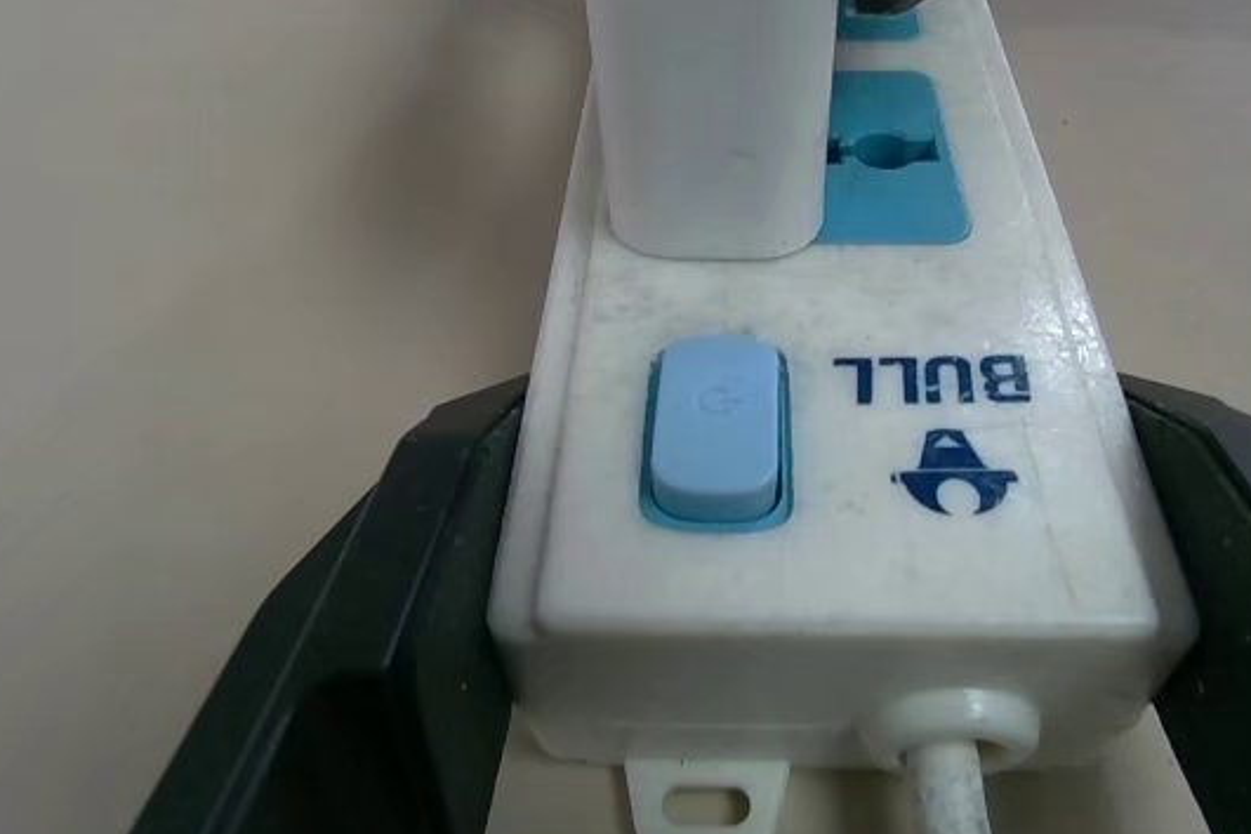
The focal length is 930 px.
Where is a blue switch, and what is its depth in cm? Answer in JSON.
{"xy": [715, 434], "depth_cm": 8.3}
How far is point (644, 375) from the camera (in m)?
0.092
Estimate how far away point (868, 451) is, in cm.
8.5
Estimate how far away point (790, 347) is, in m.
0.094
